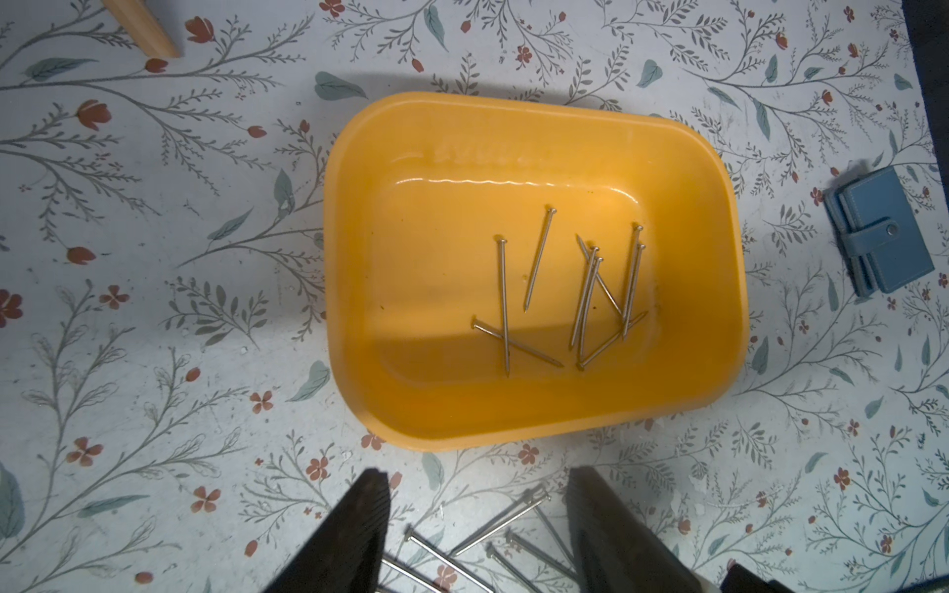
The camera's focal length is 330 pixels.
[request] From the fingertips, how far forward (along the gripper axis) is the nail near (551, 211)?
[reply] 7.2 in
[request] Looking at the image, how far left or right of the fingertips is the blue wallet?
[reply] right by 14.6 in
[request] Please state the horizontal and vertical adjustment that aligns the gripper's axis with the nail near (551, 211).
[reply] right by 2.3 in, then up by 1.2 in
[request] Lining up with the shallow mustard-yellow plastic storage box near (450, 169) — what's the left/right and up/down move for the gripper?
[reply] left by 0.6 in, then up by 2.3 in
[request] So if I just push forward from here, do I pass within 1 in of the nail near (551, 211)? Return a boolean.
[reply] false
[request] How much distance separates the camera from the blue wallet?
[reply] 12.4 in
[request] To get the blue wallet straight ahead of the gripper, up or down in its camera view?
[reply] up
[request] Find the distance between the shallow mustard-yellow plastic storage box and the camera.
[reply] 8.8 in
